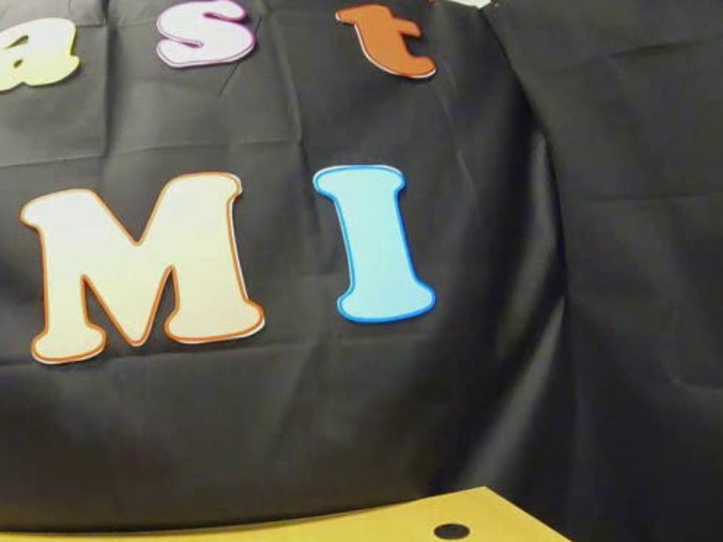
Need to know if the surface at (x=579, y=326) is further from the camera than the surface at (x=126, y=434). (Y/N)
Y.

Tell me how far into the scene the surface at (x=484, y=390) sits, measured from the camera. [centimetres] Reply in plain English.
Somewhere near 91.8 cm.

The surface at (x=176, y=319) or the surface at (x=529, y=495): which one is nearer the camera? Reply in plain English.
The surface at (x=176, y=319) is in front.

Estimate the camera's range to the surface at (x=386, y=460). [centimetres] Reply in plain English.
80.5 cm or so.

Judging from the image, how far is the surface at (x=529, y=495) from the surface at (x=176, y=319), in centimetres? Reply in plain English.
About 86.6 cm.

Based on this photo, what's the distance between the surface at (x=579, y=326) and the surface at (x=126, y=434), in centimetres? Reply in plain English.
That's roughly 99.1 cm.

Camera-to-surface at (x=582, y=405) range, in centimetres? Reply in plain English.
101.6 cm, roughly.

